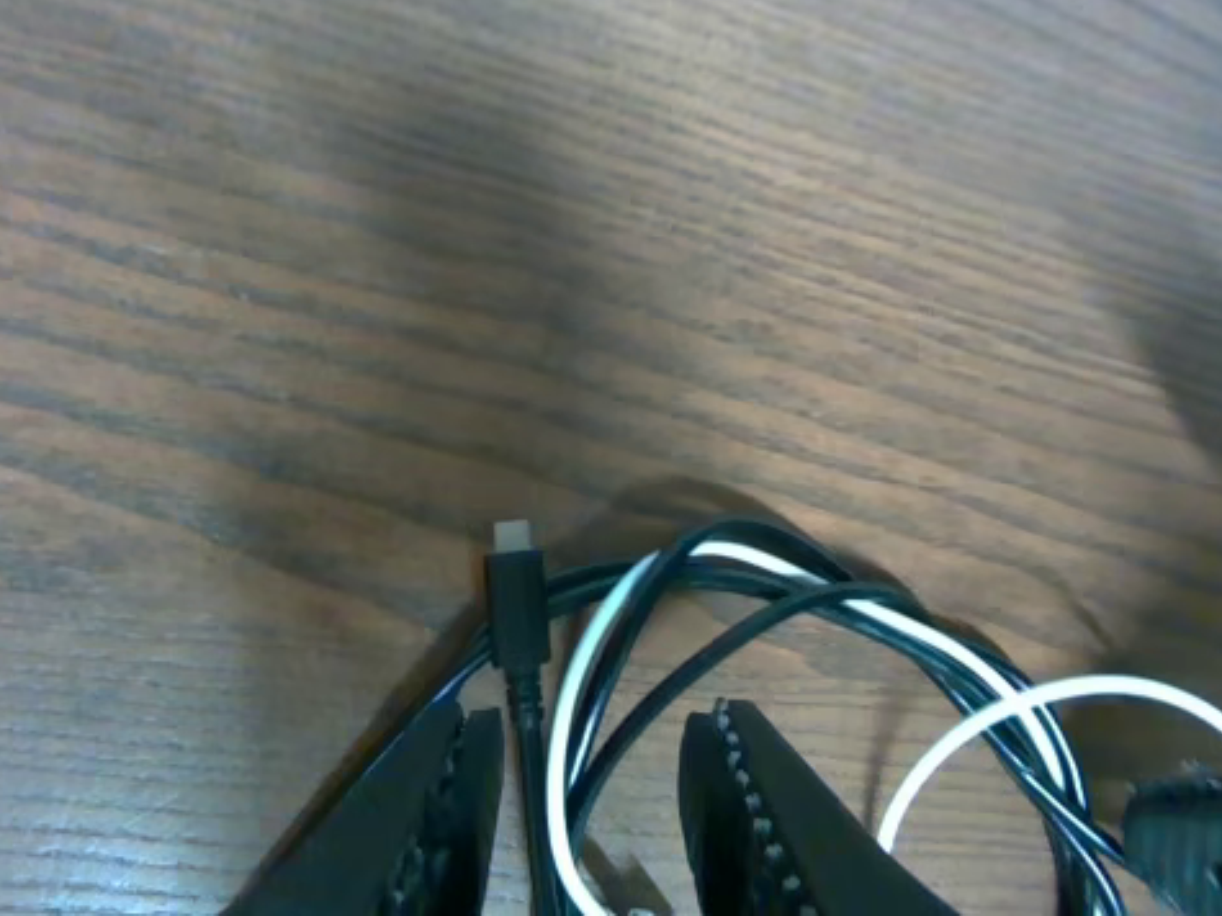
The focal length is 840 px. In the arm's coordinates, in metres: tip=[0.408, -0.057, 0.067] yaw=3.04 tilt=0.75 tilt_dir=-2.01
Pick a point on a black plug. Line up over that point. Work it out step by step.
Black plug: pixel (518, 595)
Spot straight below the gripper: (477, 711)
Gap right in the image: about 0.006 m
Gap up in the image: about 0.023 m
Image right, in the arm's axes = (cos(yaw), sin(yaw)) = (cos(3.04), sin(3.04)) = (-0.995, 0.101)
Image up, in the arm's axes = (-sin(yaw), cos(yaw)) = (-0.101, -0.995)
Move = gap right * image right + gap up * image up = 0.006 * (-0.995, 0.101) + 0.023 * (-0.101, -0.995) = (-0.008, -0.022) m
Target = tip + move = (0.408, -0.057) + (-0.008, -0.022) = (0.400, -0.079) m
Distance to move = sqrt((-0.008)^2 + (-0.022)^2) = 0.023 m
Lined up already (within 0.02 m)? 0.023 >= 0.02, so no
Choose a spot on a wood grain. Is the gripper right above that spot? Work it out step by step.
Wood grain: pixel (284, 281)
Spot straight below the gripper: (477, 711)
Gap right in the image: about -0.044 m
Gap up in the image: about 0.086 m
Image right, in the arm's axes = (cos(yaw), sin(yaw)) = (cos(3.04), sin(3.04)) = (-0.995, 0.101)
Image up, in the arm's axes = (-sin(yaw), cos(yaw)) = (-0.101, -0.995)
Move = gap right * image right + gap up * image up = -0.044 * (-0.995, 0.101) + 0.086 * (-0.101, -0.995) = (0.035, -0.090) m
Target = tip + move = (0.408, -0.057) + (0.035, -0.090) = (0.443, -0.147) m
Distance to move = sqrt(0.035^2 + (-0.090)^2) = 0.097 m
Lined up (within 0.02 m)? 0.097 >= 0.02, so no
